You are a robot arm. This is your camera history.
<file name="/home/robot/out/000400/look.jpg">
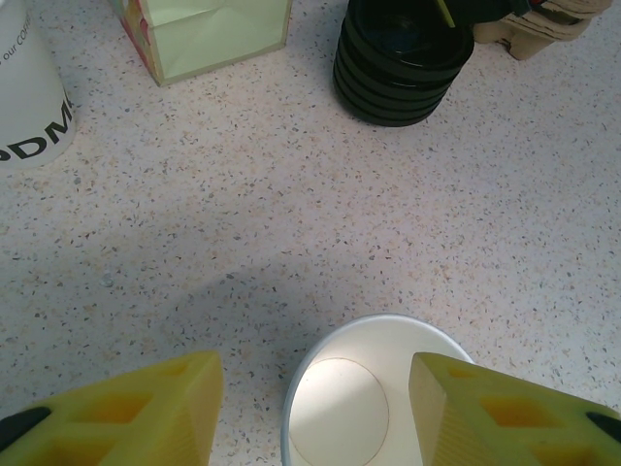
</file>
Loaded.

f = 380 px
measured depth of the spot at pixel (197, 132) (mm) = 273
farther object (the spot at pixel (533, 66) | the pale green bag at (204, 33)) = spot at pixel (533, 66)
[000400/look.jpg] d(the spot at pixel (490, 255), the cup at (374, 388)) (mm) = 134
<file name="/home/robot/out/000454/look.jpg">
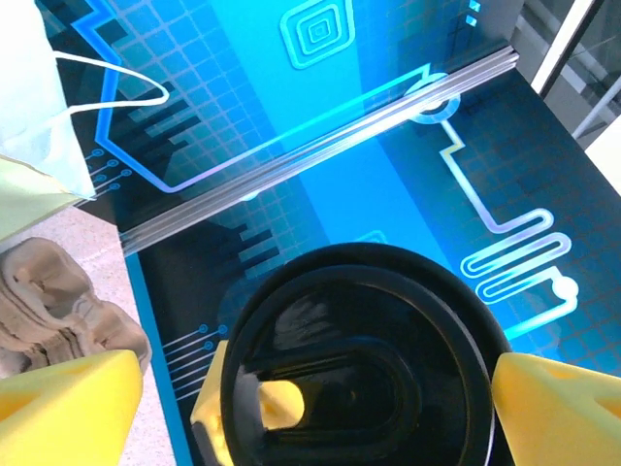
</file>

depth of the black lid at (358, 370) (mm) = 111
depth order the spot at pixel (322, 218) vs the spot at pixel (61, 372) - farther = spot at pixel (322, 218)
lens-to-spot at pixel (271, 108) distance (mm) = 694
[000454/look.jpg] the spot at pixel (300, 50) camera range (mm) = 603
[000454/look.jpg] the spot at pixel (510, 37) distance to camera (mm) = 786
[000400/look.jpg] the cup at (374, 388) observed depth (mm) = 232
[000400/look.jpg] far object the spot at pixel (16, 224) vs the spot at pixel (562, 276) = spot at pixel (562, 276)
